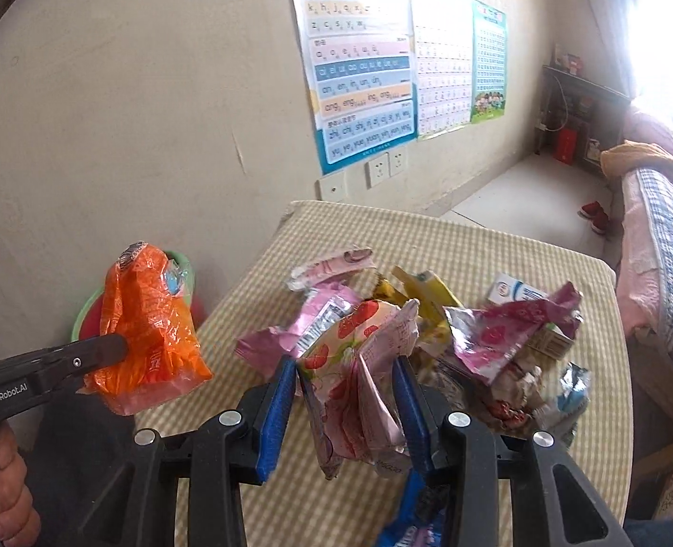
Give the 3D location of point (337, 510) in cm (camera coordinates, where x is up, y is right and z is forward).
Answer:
(-19.3, 0.0, 18.0)

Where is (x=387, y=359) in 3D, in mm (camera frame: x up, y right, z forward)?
(-31, 19, 102)

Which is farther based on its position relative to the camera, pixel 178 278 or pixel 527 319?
pixel 527 319

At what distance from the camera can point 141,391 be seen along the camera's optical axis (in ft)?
0.424

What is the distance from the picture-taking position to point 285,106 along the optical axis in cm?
55.3

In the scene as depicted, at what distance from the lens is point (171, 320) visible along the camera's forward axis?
0.152m

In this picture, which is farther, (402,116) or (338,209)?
(402,116)

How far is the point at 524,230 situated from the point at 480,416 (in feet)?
3.853

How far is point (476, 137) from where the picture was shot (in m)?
1.108

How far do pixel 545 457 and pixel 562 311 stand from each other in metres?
0.194

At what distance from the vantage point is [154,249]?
16.9 centimetres

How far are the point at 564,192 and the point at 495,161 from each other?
0.491 meters

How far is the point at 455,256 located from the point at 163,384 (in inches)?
14.24

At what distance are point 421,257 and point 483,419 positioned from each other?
0.739 ft

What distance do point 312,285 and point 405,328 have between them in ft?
0.735

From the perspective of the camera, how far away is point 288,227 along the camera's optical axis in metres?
0.464

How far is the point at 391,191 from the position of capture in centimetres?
92.5

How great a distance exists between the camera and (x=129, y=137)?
0.379 meters

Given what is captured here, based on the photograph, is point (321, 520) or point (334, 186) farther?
point (334, 186)

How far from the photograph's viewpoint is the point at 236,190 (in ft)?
1.925

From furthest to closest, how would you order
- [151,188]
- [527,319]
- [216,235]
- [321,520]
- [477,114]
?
[477,114] → [216,235] → [151,188] → [527,319] → [321,520]

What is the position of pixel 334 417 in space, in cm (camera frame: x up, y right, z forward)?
(-5.1, -0.1, 9.6)

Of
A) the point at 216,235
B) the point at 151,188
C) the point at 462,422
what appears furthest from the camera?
the point at 216,235
